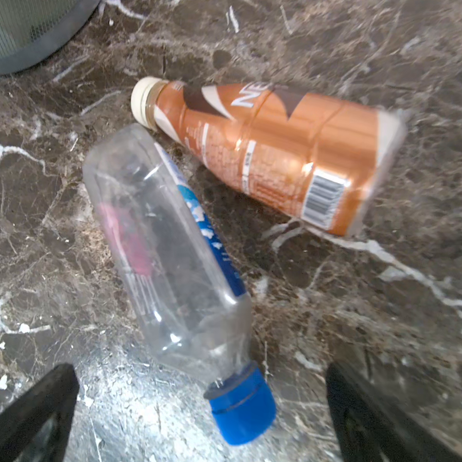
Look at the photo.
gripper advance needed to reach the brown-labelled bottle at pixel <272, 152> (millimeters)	61
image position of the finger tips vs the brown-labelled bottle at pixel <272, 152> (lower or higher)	lower
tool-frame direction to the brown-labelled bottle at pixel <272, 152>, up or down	up
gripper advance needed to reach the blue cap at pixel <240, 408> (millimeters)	10
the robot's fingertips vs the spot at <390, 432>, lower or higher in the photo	higher
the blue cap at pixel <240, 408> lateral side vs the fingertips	right
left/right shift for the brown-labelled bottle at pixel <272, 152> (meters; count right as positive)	+0.035
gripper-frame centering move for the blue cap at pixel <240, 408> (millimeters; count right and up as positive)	[+19, -36]
